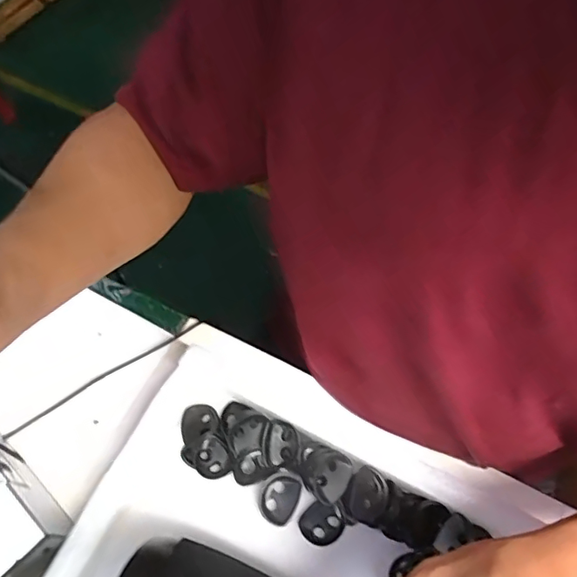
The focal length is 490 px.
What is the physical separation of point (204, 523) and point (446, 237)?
27.9 centimetres

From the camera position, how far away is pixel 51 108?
63.10 inches

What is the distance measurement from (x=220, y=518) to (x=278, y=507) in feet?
0.146

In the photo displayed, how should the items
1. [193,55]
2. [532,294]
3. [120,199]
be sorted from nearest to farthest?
[532,294]
[193,55]
[120,199]

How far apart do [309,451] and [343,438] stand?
0.177ft

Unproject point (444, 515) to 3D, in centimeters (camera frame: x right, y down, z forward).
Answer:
(11.3, 16.4, 35.3)

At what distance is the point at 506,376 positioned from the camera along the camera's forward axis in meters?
0.300

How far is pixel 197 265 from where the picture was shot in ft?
1.910

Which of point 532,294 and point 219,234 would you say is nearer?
point 532,294

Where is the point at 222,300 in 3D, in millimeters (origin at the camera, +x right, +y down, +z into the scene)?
(-81, 14, 602)

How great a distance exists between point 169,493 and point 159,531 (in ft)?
0.087

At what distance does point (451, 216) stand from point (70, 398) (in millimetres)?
349

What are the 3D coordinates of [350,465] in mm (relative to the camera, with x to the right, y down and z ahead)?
(47, 133, 368)

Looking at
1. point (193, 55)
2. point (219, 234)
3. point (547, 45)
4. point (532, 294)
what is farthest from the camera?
point (219, 234)

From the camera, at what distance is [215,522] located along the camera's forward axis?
371mm

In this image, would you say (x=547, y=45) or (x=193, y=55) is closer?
(x=547, y=45)

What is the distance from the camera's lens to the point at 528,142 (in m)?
0.199

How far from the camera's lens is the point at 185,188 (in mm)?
382

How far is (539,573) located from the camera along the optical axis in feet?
0.778

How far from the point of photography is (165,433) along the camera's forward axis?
0.386 m

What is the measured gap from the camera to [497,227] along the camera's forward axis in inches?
9.01

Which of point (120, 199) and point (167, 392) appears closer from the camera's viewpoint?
point (120, 199)

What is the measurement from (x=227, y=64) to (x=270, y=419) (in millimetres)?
253
